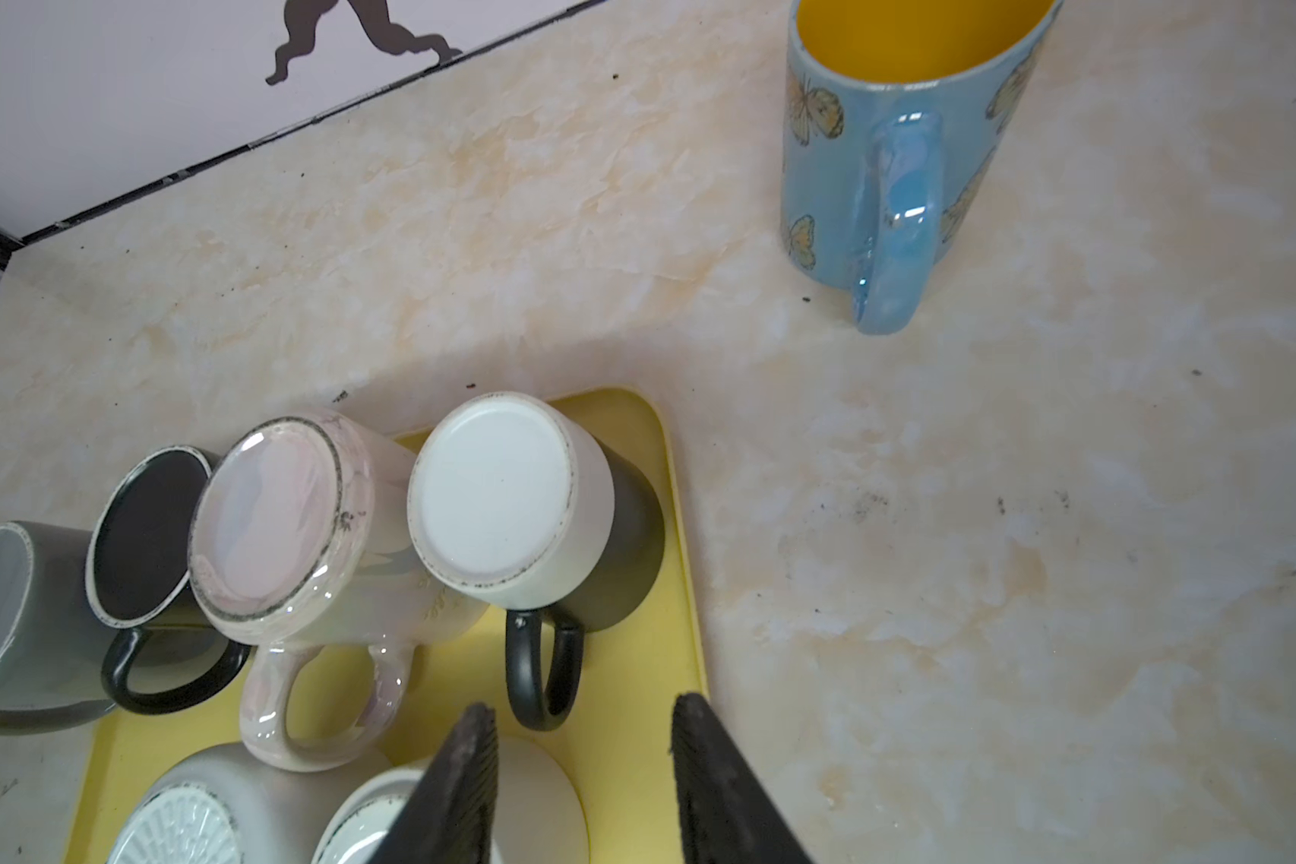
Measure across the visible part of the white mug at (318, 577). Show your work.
Real size ≈ 14.3 cm
Edges: (249, 433), (388, 724)
Size in the image = √((388 - 249)² + (724 - 433)²) = 322 px
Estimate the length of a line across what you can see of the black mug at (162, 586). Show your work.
Real size ≈ 12.3 cm
Edges: (141, 462), (184, 708)
Size in the image = √((184 - 141)² + (708 - 462)²) = 250 px
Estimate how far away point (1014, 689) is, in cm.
19.7
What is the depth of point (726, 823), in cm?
6.5
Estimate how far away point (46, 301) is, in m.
0.553
